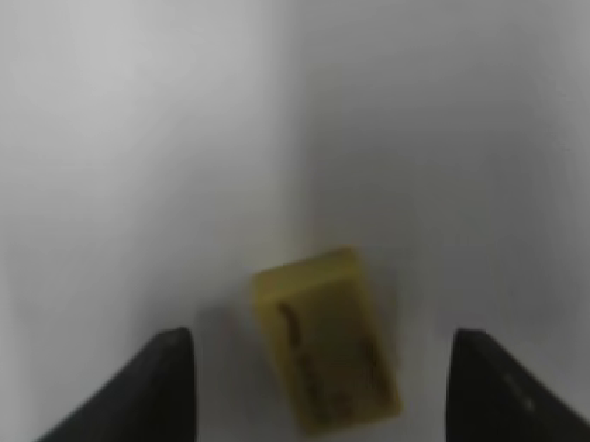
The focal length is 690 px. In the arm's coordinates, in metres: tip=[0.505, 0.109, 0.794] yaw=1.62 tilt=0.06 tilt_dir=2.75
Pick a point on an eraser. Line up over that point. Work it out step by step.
Eraser: pixel (325, 342)
Spot straight below the gripper: (319, 368)
Offset right in the image ≈ 0.001 m
Offset up in the image ≈ 0.006 m
Image right, in the arm's axes = (cos(yaw), sin(yaw)) = (cos(1.62), sin(1.62)) = (-0.049, 0.999)
Image up, in the arm's axes = (-sin(yaw), cos(yaw)) = (-0.999, -0.049)
Move = offset right * image right + offset up * image up = 0.001 * (-0.049, 0.999) + 0.006 * (-0.999, -0.049) = (-0.006, 0.001) m
New position = tip + move = (0.505, 0.109) + (-0.006, 0.001) = (0.499, 0.110) m
Length of the move = sqrt((-0.006)^2 + 0.001^2) = 0.006 m
Lined up already (within 0.02 m)? 0.006 < 0.02, so yes
